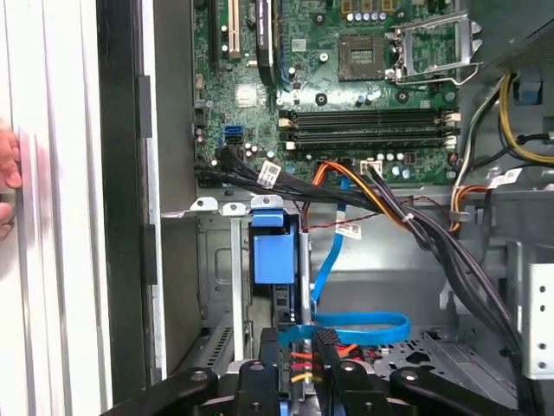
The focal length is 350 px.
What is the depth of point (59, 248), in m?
0.359
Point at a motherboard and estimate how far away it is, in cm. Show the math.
Pixel: (297, 90)
Opposite edges: (195, 92), (456, 92)
Span in pixels = 456 − 195 = 261 px
Physical span ≈ 24.4 cm
Distance from the camera = focal length × physical span ÷ span in pixels = 350 × 24.4 ÷ 261 = 32.7 cm
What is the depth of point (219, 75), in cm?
32.5
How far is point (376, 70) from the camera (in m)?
0.318
